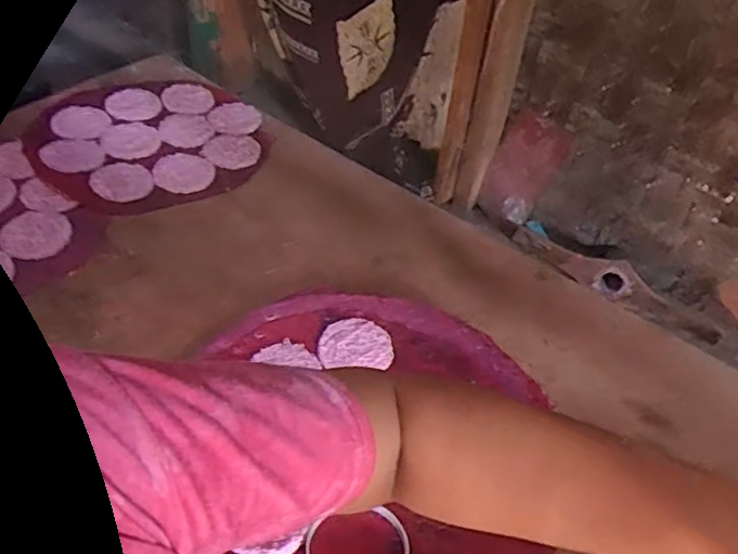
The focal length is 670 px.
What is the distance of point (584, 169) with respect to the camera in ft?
3.309

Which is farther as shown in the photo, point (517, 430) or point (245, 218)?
point (245, 218)

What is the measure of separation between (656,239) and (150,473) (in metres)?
0.913

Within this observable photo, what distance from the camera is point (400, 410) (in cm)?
38.4

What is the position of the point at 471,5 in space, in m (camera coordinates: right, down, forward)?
(0.130, -0.342, 0.852)

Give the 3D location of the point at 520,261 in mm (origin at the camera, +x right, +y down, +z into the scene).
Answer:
(200, -20, 888)

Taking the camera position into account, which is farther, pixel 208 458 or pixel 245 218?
pixel 245 218

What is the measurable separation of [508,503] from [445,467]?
0.122ft

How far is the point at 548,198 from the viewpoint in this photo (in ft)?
3.476

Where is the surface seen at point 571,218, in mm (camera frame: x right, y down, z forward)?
(317, -92, 1056)

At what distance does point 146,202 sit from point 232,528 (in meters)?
0.694

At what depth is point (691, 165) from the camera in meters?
0.908

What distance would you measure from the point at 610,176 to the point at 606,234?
0.098m

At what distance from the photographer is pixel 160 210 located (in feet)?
2.950

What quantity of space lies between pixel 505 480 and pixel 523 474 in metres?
0.010

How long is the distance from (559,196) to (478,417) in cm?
74.6

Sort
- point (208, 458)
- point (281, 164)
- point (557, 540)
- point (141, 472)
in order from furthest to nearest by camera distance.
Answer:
point (281, 164) > point (557, 540) > point (208, 458) > point (141, 472)

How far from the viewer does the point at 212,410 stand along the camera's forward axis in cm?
28.4

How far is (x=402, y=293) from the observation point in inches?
33.35

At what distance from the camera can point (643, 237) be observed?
100.7 centimetres

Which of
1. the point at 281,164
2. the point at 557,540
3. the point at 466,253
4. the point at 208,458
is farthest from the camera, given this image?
the point at 281,164

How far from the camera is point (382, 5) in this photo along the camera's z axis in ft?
2.896

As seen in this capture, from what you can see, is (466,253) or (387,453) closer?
(387,453)
